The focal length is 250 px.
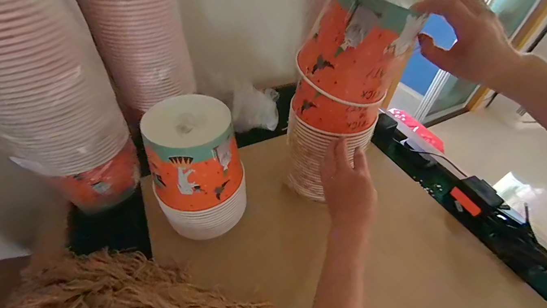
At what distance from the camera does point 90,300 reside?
13.65 inches

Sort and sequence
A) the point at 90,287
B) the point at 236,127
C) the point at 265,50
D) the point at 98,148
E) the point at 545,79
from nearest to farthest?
1. the point at 545,79
2. the point at 90,287
3. the point at 98,148
4. the point at 236,127
5. the point at 265,50

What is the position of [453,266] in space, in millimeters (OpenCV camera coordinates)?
(347, 216, 474)

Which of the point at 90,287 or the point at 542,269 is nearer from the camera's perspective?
the point at 90,287

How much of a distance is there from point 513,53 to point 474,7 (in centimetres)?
7.2

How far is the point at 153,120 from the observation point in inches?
14.13

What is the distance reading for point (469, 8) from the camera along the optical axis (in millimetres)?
270

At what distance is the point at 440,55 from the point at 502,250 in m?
0.440

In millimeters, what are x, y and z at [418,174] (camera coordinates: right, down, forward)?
(371, 54, 631)

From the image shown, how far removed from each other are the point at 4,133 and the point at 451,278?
767 millimetres

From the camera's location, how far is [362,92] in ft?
1.193

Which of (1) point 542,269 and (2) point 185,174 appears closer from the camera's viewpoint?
(2) point 185,174

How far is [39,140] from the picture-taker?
36.5 centimetres

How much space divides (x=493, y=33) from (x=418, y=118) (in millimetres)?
1987

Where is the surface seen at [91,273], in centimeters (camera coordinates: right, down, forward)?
(-28.0, 18.3, 37.9)

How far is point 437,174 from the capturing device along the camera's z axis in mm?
614

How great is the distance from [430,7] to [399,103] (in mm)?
1927

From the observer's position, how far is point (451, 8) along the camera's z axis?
27.8 centimetres

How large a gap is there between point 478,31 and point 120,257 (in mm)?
598

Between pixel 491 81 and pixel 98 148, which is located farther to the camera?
pixel 98 148

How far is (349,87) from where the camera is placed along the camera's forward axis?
0.360 m

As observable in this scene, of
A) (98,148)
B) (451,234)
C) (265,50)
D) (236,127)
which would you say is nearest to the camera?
(98,148)

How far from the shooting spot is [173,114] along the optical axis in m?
0.383
